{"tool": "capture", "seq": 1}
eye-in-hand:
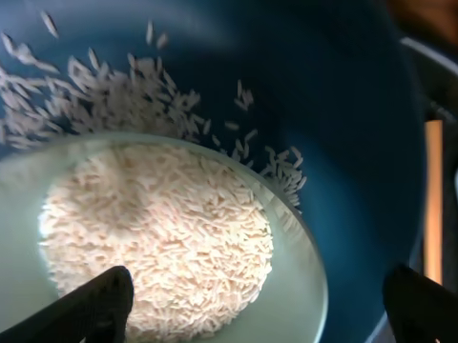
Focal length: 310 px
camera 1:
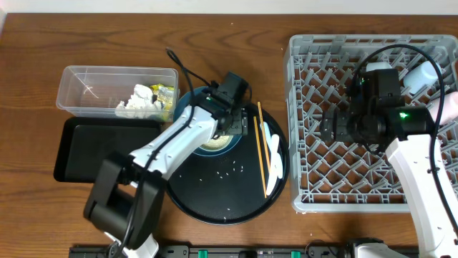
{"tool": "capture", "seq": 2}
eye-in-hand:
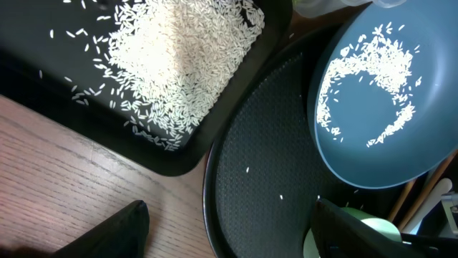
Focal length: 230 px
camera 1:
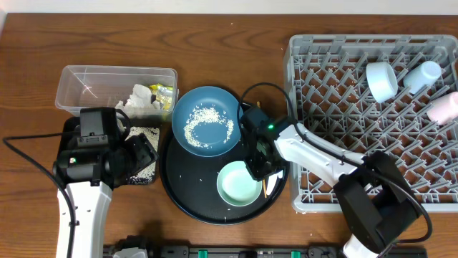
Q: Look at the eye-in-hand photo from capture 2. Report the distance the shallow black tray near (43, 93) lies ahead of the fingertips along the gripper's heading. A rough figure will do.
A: roughly 12cm
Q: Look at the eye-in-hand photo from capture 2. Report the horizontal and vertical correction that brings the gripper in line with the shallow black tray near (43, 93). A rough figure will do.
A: left by 16cm and up by 1cm
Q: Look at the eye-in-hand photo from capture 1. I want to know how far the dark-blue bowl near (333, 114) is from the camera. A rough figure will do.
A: roughly 11cm
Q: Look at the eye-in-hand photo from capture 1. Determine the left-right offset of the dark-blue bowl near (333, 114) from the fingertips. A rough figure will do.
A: right by 3cm
